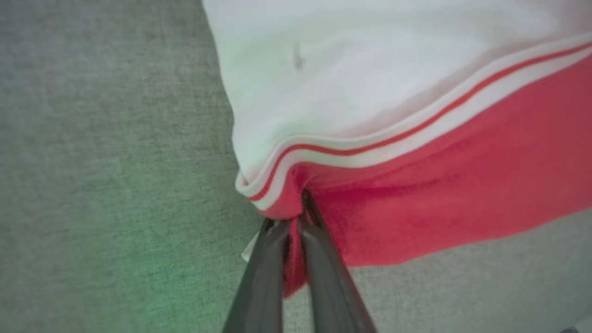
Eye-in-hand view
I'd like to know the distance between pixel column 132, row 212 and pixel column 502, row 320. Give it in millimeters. It's about 223 millimeters.
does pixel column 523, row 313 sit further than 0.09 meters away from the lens Yes
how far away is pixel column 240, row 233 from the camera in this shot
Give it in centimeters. 9.8 centimeters.
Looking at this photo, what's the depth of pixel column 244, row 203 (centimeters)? Its depth is about 9.4 centimeters.
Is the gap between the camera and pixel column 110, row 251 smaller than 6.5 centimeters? No
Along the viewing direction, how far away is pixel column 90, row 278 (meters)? Looks like 0.091 meters.
